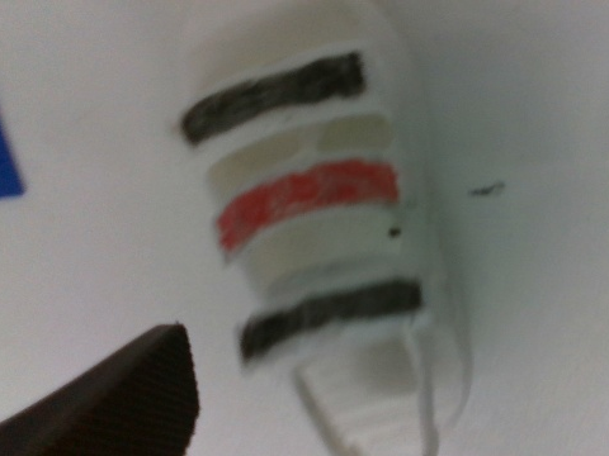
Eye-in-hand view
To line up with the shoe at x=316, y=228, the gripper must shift left.
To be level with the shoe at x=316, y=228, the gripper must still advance 1.0 inches.
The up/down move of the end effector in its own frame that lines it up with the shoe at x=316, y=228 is 1.0 inches up.
